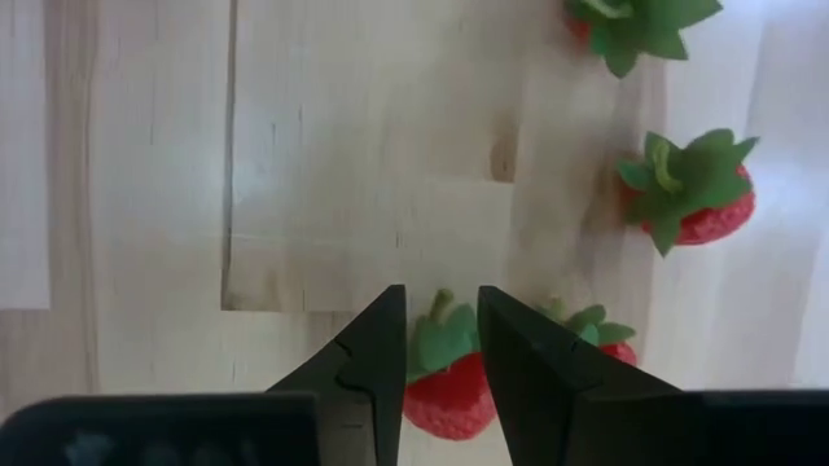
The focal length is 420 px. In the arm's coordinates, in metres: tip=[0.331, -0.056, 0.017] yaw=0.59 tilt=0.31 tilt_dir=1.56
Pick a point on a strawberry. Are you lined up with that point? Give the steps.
Strawberry: at (448, 379)
Spot straight below the gripper: (429, 279)
Gap right in the picture ≈ -0.001 m
Gap up in the picture ≈ -0.021 m
Picture right, in the arm's axes = (cos(yaw), sin(yaw)) = (cos(0.59), sin(0.59)) = (0.831, 0.556)
Picture up, in the arm's axes = (-sin(yaw), cos(yaw)) = (-0.556, 0.831)
Move = gap right × picture right + gap up × picture up = -0.001 × (0.831, 0.556) + (-0.021) × (-0.556, 0.831) = (0.011, -0.018) m
Goal = tip + move = (0.331, -0.056) + (0.011, -0.018) = (0.342, -0.074) m
Length of the move = √(0.011² + (-0.018)²) = 0.021 m
Lined up (within 0.02 m)? 0.021 ≥ 0.02, so no
